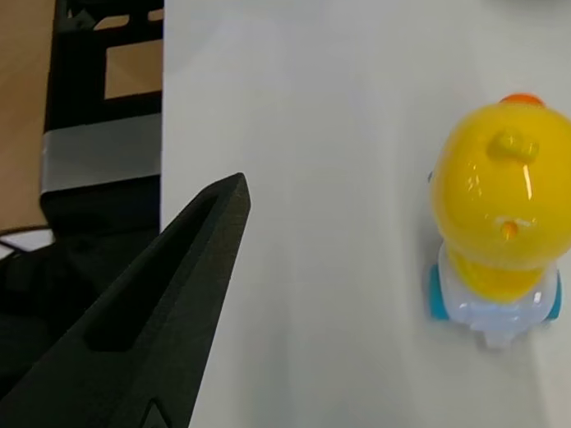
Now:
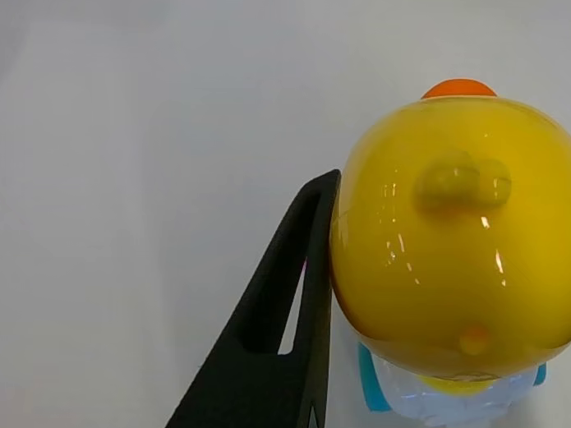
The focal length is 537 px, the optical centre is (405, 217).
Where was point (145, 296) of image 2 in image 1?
[280, 218]
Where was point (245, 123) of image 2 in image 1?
[367, 108]
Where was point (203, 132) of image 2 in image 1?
[336, 110]
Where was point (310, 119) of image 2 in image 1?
[415, 112]
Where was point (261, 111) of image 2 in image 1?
[380, 101]
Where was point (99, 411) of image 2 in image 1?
[240, 290]
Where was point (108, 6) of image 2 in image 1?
[281, 10]
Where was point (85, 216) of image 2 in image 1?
[246, 156]
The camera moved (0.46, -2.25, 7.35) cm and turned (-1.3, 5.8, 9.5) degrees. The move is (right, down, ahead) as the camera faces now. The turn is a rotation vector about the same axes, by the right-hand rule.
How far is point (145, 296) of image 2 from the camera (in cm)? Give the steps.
Same point in image 1: (280, 218)
Lens distortion: small
With the camera's turn undone = (280, 218) rotated by (1.3, -5.8, -9.5) degrees = (222, 232)
Disparity in x = 222 - 145 = 77 px
Pixels from centre = 222 - 405 = -183 px
Depth = (focal length * move right - pixels from centre * move ahead) / disparity = (537 * 0.46 - (-183) * 7.35) / 77 = (247.02 - (-1345.05)) / 77 = 1592.07 / 77 = 20.7 cm
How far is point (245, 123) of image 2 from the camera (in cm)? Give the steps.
Same point in image 1: (367, 108)
Lens distortion: small
With the camera's turn undone = (367, 108) rotated by (1.3, -5.8, -9.5) degrees = (293, 106)
Disparity in x = 293 - 245 = 48 px
Pixels from centre = 293 - 405 = -112 px
Depth = (focal length * move right - pixels from centre * move ahead) / disparity = (537 * 0.46 - (-112) * 7.35) / 48 = (247.02 - (-823.2)) / 48 = 1070.22 / 48 = 22.3 cm
